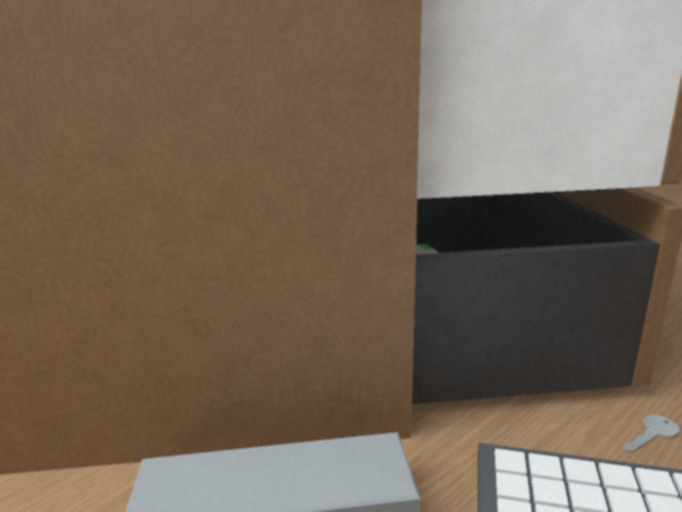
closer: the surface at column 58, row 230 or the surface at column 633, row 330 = The surface at column 58, row 230.
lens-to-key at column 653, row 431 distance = 0.34 m.
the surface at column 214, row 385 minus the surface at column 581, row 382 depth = -0.05 m.
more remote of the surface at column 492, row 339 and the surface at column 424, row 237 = The surface at column 424, row 237.
